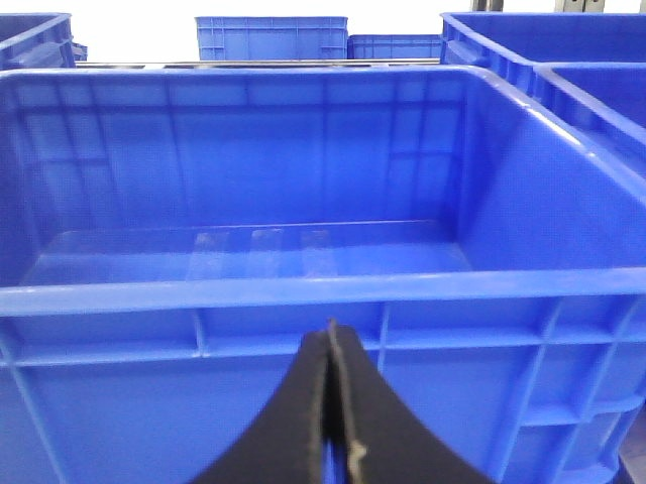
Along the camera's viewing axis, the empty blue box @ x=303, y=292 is 6.8 inches out.
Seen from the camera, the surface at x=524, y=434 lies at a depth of 9.0 inches.
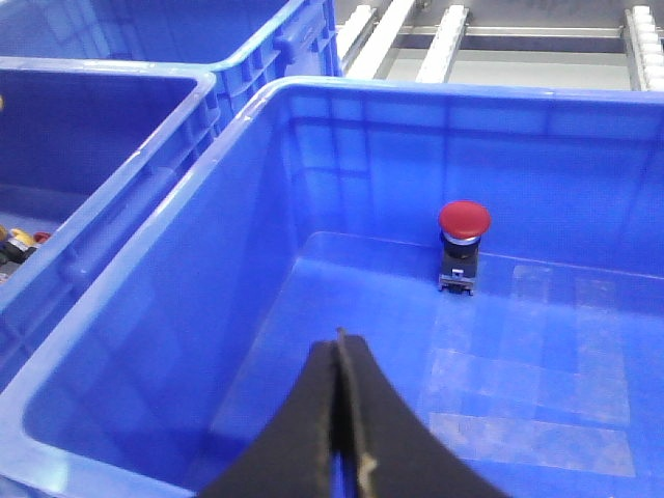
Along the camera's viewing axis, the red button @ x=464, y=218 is 14.5 inches out.
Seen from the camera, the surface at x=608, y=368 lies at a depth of 13.7 inches.
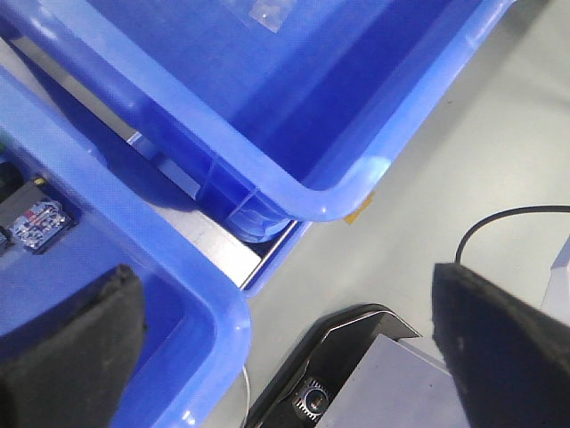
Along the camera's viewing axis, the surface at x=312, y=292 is 41.9 inches out.
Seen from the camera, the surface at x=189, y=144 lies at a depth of 9.1 inches.
